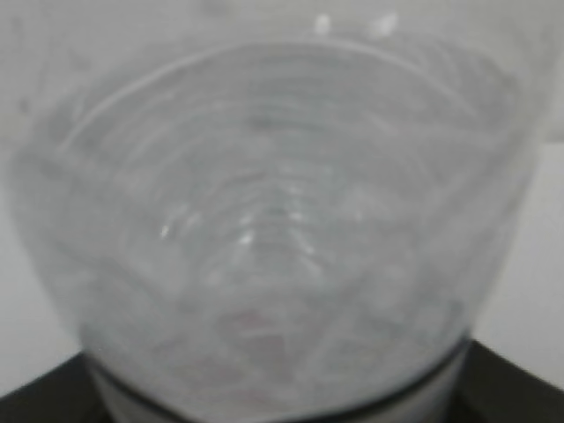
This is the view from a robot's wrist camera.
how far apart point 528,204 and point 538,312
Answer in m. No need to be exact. about 0.08 m
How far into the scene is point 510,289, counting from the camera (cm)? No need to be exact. about 20 cm
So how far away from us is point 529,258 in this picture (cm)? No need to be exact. about 22 cm
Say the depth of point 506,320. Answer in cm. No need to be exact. about 19 cm
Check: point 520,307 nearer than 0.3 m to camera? yes
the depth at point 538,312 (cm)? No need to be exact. about 19 cm
